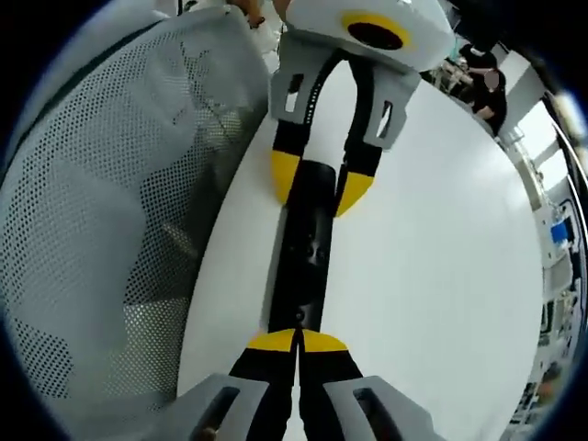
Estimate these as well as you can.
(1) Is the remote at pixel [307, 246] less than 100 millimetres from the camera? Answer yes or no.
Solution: No
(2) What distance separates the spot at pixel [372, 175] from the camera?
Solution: Roughly 136 millimetres
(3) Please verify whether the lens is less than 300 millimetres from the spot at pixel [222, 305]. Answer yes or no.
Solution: Yes
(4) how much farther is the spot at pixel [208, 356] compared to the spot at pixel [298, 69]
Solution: Roughly 35 millimetres
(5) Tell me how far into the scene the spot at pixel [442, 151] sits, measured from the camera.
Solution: Roughly 250 millimetres
